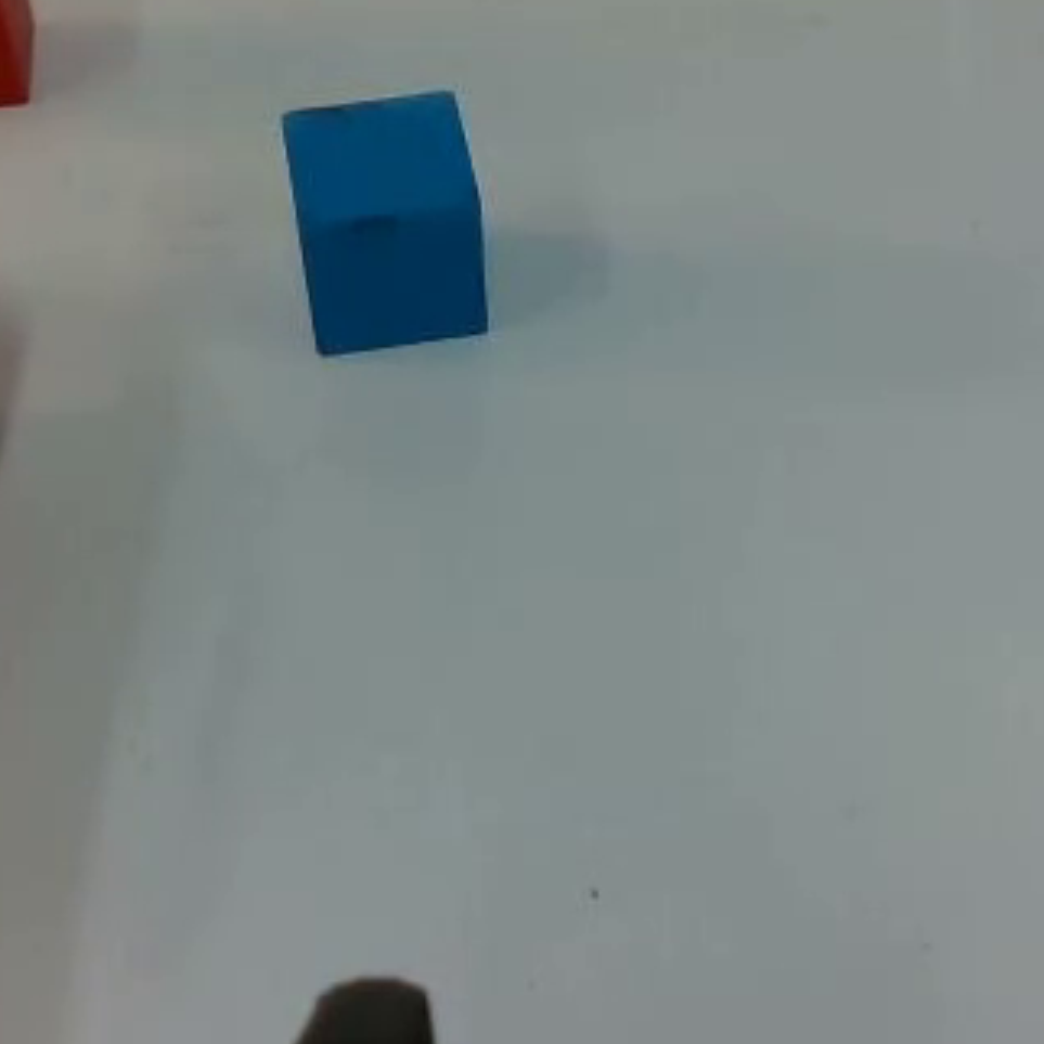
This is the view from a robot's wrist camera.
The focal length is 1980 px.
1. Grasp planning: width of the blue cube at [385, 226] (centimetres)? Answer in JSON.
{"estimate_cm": 4.9}
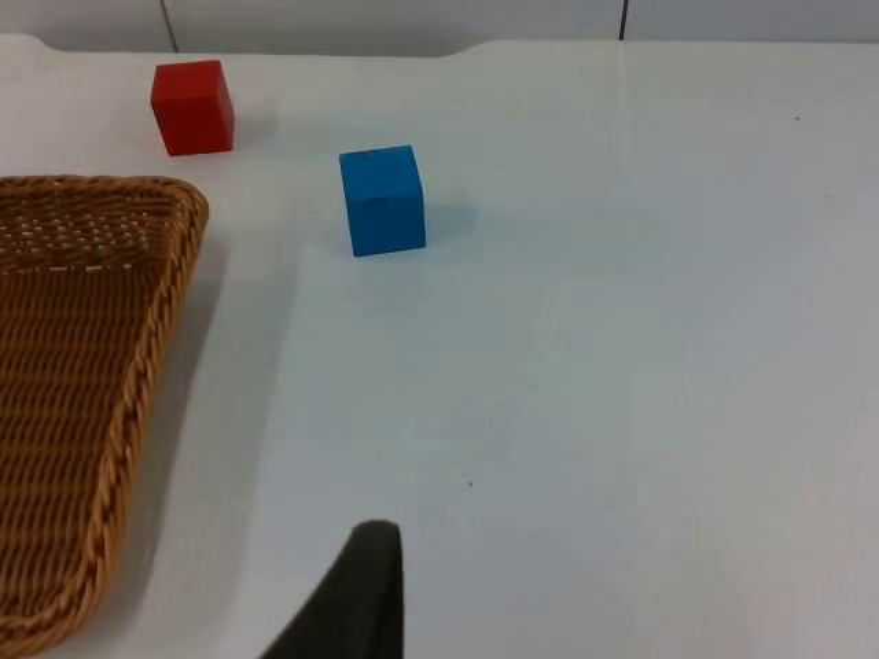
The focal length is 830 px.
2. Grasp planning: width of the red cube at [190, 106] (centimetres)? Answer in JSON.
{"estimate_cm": 5.8}
